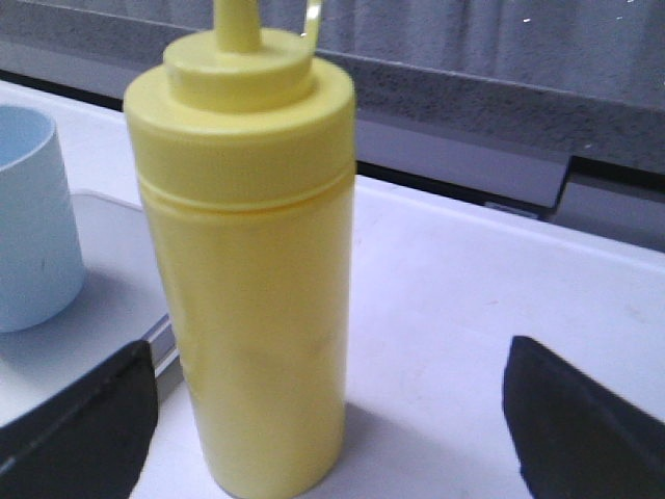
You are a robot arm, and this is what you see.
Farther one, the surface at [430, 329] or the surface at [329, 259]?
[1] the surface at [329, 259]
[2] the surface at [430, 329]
2
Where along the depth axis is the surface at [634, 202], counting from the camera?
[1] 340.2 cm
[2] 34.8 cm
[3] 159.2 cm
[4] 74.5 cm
2
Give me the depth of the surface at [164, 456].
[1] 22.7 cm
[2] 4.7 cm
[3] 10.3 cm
1
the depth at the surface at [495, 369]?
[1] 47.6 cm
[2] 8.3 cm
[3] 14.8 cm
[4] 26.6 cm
4
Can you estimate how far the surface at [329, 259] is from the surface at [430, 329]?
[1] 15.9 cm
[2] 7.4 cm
1
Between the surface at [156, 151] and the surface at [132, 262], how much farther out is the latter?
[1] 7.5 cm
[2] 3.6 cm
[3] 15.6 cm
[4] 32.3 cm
3
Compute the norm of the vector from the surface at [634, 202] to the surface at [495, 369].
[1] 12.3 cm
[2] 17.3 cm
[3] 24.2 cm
2
